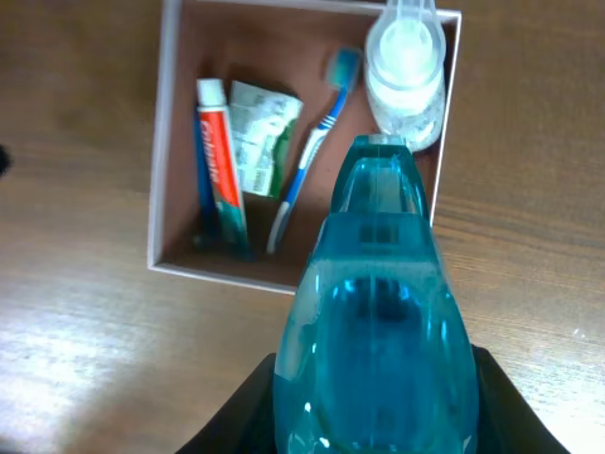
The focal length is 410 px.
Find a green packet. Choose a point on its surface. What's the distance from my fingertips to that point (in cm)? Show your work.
Where the fingertips would meet: pixel (353, 375), depth ~ 9.5 cm
Green packet: pixel (264, 109), depth ~ 32.7 cm
Forward = object depth - fingertip depth = 32.7 - 9.5 = 23.2 cm
Right of the fingertips ~ -7.2 cm
Down from the fingertips ~ -12.8 cm
Total distance = sqrt(forward**2 + right**2 + down**2) = sqrt(23.2**2 + (-7.2)**2 + (-12.8)**2) = 27.5 cm
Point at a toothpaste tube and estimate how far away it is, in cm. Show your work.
Pixel: (213, 114)
Edge pixels: (207, 79), (236, 254)
Size in pixels = sqrt((236 - 207)**2 + (254 - 79)**2) = 177 px
Real size ~ 14.2 cm
Distance = focal length * real size / size in pixels = 410 * 14.2 / 177 = 32.9 cm
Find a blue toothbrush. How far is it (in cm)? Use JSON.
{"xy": [345, 63], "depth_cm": 34.2}
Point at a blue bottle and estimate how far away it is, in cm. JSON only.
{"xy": [376, 389], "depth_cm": 6.2}
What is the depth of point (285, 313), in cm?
38.1
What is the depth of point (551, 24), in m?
0.329
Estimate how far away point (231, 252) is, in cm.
35.3
